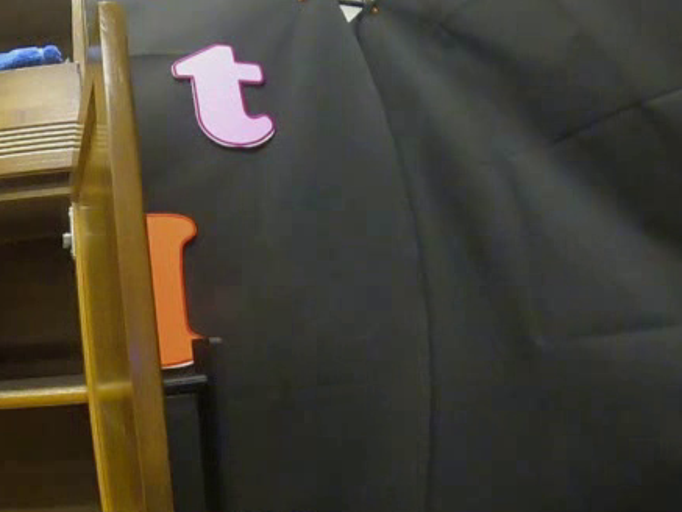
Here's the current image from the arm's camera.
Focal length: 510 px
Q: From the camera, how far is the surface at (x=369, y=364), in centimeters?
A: 101.0 centimeters
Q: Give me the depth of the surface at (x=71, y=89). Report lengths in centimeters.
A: 44.0 centimeters
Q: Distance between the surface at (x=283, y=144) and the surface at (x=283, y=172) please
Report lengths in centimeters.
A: 7.5 centimeters
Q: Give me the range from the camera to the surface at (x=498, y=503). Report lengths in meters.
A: 0.845 meters
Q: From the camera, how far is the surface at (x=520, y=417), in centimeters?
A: 86.2 centimeters
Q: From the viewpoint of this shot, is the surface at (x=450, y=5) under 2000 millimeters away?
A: Yes
